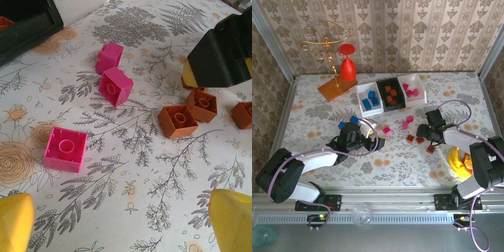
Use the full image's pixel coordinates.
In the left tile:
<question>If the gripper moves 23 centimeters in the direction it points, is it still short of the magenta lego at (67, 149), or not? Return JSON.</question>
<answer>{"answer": false}</answer>
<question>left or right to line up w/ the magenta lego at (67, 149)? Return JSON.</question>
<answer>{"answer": "left"}</answer>
